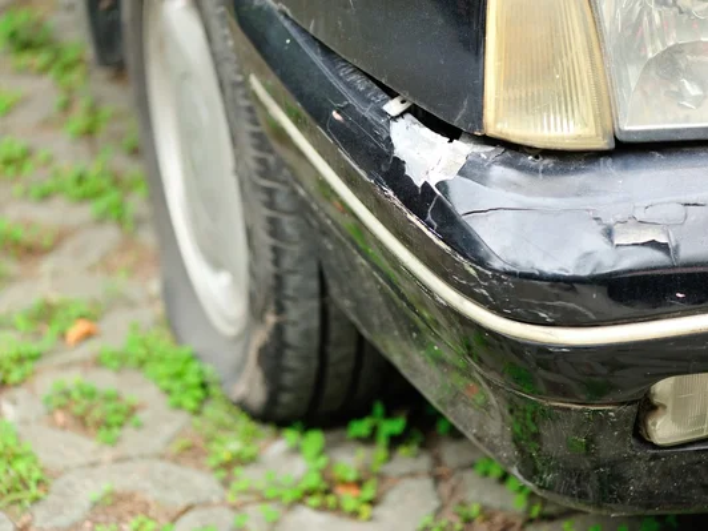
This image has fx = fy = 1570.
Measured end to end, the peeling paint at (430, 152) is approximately 0.10 m.
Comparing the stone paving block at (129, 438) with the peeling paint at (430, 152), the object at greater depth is the stone paving block.
